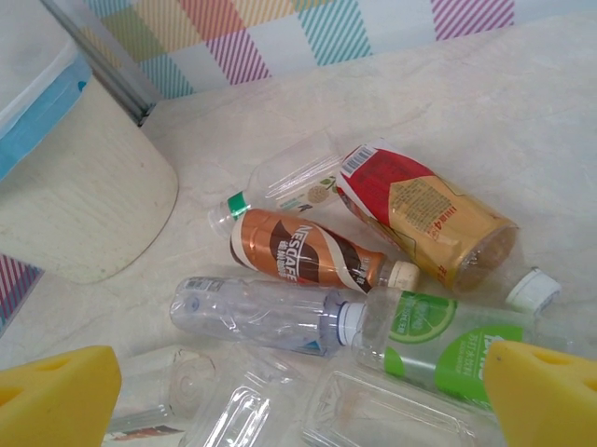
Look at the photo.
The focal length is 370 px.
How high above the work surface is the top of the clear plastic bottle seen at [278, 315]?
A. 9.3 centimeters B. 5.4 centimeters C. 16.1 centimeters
B
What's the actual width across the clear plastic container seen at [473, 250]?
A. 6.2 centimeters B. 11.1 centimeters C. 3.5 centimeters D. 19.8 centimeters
A
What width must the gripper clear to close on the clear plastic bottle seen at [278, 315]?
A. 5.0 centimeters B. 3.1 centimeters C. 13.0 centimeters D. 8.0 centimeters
A
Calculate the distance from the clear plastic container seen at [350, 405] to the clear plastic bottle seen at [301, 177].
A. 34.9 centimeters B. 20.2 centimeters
B
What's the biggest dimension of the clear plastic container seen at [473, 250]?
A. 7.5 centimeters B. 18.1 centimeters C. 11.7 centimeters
B
